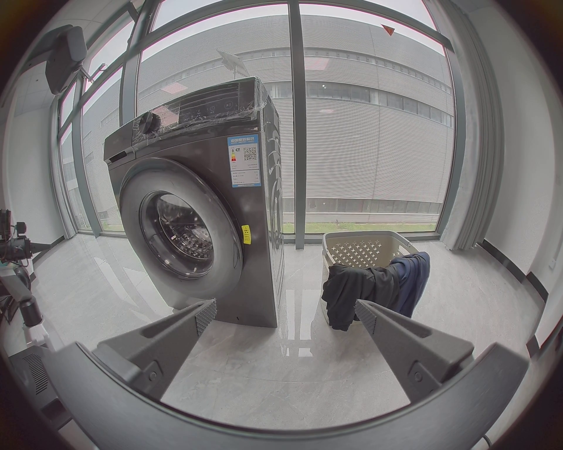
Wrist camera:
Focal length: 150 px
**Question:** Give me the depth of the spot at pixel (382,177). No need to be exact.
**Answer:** ~102 cm.

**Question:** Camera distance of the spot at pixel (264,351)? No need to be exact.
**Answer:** ~49 cm.

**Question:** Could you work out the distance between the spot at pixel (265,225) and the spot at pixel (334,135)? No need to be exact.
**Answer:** ~93 cm.

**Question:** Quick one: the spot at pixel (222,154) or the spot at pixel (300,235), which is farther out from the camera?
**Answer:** The spot at pixel (300,235).

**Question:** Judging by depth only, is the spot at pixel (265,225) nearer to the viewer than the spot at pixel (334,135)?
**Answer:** Yes.

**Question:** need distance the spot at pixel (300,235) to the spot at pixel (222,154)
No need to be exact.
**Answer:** ~87 cm.

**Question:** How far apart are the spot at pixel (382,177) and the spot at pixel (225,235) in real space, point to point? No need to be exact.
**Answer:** ~120 cm.

